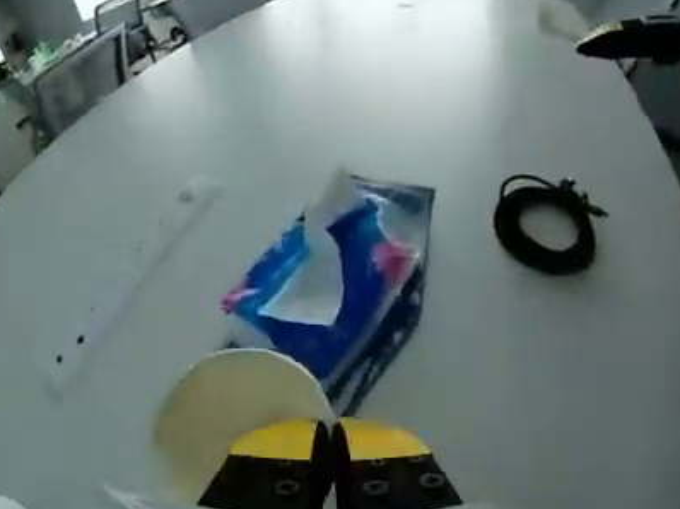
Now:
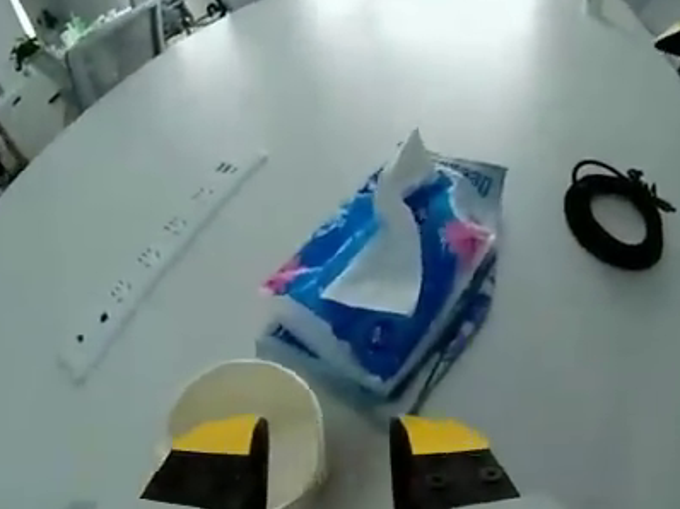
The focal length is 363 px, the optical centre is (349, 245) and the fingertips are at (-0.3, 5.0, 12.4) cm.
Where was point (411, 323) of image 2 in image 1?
[344, 333]
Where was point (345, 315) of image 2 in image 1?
[281, 328]
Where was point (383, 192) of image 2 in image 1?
[311, 221]
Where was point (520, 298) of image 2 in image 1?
[451, 306]
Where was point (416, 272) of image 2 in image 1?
[338, 290]
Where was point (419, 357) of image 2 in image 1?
[351, 363]
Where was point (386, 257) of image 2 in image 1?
[314, 278]
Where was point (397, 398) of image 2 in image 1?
[333, 400]
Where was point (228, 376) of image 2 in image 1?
[204, 381]
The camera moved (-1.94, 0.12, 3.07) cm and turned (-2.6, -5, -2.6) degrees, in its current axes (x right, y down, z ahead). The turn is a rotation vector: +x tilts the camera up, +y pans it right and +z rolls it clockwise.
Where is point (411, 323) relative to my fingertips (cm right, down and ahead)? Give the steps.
Same point in image 1: (344, 333)
Lens distortion: small
With the camera's turn undone = (344, 333) rotated by (2.6, 5, 2.6) degrees = (372, 316)
Disparity in x = 372 - 411 = -39 px
Pixels from centre = 372 - 349 = 23 px
Depth = (focal length × move right - pixels from centre × move ahead) / disparity = (363 × (-1.94) - 23 × 3.07) / (-39) = (-704.22 - 70.61) / (-39) = -774.83 / (-39) = 19.9 cm
Right of the camera ≈ 3.5 cm
Down from the camera ≈ 4.4 cm
From the fingertips = (right, down, depth) - fingertips = (3.5, 4.4, 19.9) - (-0.3, 5.0, 12.4) = (3.8, -0.6, 7.5) cm
Between the fingers? no
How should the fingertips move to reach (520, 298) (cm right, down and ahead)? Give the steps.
Same point in image 1: (451, 306)
Lens distortion: too large to triangulate
Depth by eye ≈ 22.0 cm
Right of the camera ≈ 11.3 cm
Down from the camera ≈ 3.5 cm
From the fingertips = (right, down, depth) - fingertips = (11.3, 3.5, 22.0) - (-0.3, 5.0, 12.4) = (11.6, -1.5, 9.6) cm
Between the fingers? no
